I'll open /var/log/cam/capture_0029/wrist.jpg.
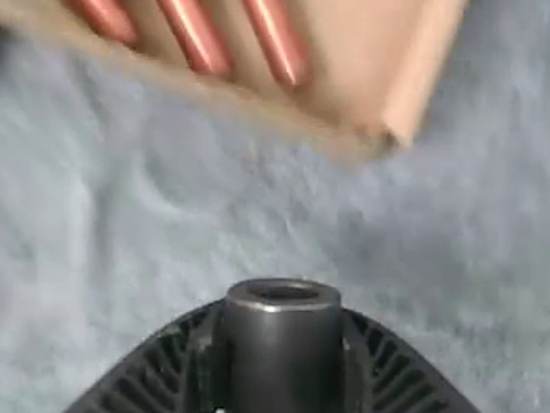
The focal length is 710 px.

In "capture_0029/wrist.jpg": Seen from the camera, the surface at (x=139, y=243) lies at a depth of 15.7cm.
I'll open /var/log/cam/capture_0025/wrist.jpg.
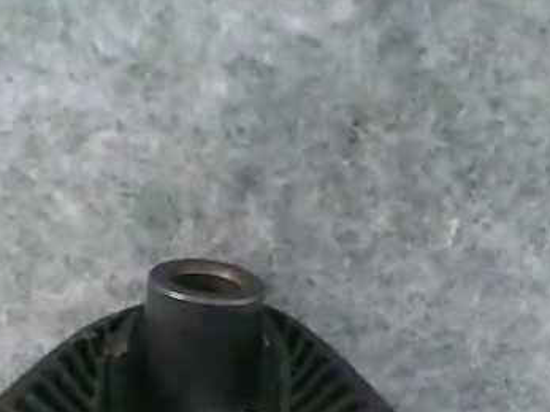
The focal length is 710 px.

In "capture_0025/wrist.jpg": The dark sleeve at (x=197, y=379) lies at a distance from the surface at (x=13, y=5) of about 6.5cm.
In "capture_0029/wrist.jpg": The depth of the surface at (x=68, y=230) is 15.7cm.
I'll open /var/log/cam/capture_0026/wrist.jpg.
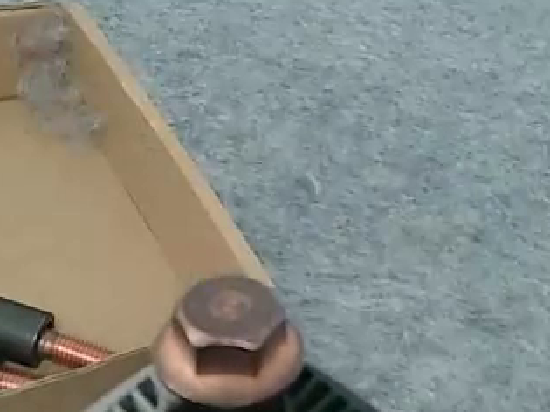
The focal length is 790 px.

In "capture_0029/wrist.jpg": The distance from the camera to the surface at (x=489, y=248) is 15.6cm.
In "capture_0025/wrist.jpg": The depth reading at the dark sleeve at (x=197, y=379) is 10.3cm.
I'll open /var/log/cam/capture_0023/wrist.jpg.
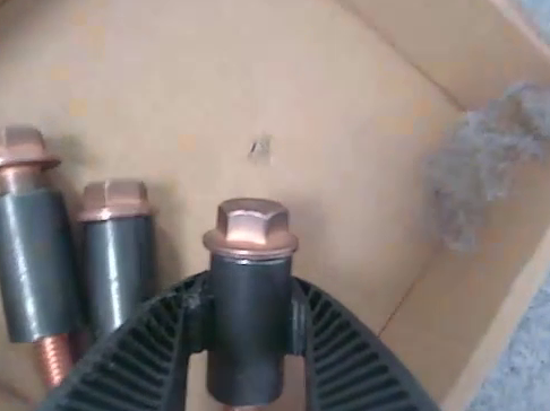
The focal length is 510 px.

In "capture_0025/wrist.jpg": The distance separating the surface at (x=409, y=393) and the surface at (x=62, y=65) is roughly 8.2cm.
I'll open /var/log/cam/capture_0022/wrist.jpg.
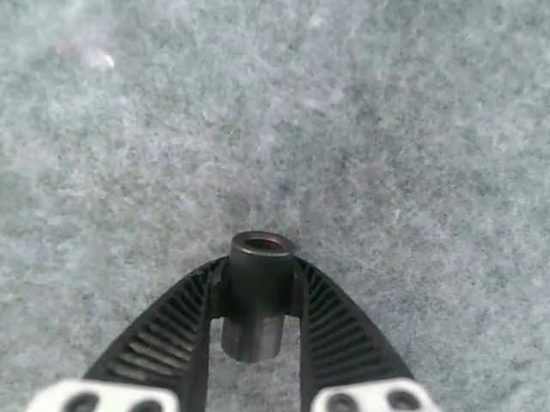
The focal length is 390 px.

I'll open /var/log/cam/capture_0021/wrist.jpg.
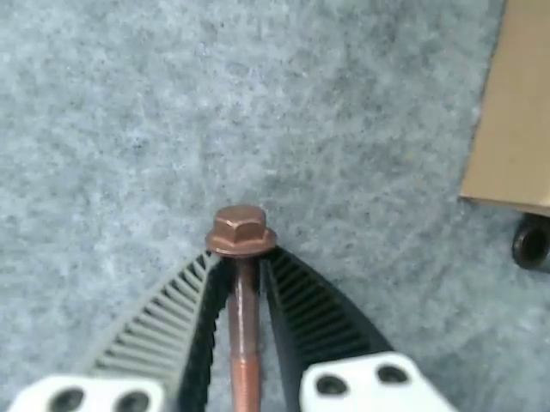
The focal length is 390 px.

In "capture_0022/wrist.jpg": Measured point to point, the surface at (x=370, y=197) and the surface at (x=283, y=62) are 4.9cm apart.
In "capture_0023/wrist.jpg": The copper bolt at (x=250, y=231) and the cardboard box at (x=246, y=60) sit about 6.6cm from each other.
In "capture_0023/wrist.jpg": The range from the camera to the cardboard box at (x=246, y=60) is 15.2cm.
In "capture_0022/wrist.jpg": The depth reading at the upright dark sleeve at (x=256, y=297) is 10.6cm.
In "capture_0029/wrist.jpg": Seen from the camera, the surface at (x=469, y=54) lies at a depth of 16.1cm.
